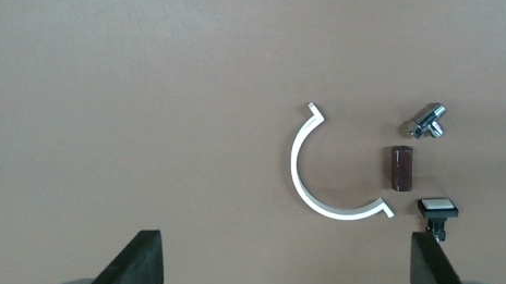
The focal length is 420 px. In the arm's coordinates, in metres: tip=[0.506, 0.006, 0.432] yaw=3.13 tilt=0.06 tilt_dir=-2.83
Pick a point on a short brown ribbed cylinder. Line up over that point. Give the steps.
Short brown ribbed cylinder: pixel (400, 151)
Where the gripper would land: (288, 118)
Offset right in the image: about 0.156 m
Offset up in the image: about -0.047 m
Image right, in the arm's axes = (cos(yaw), sin(yaw)) = (cos(3.13), sin(3.13)) = (-1.000, 0.012)
Image up, in the arm's axes = (-sin(yaw), cos(yaw)) = (-0.012, -1.000)
Move = offset right * image right + offset up * image up = 0.156 * (-1.000, 0.012) + (-0.047) * (-0.012, -1.000) = (-0.155, 0.049) m
New position = tip + move = (0.506, 0.006) + (-0.155, 0.049) = (0.351, 0.055) m
Length of the move = sqrt((-0.155)^2 + 0.049^2) = 0.163 m
Lined up already (within 0.02 m)? 0.163 >= 0.02, so no
